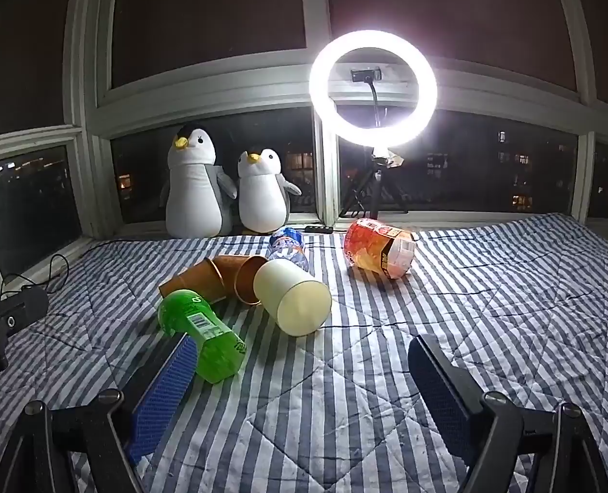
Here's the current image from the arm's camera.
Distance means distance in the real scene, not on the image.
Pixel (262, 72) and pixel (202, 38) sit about 217 mm from each other.
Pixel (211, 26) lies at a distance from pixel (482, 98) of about 741 mm.
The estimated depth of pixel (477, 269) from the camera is 470 mm.
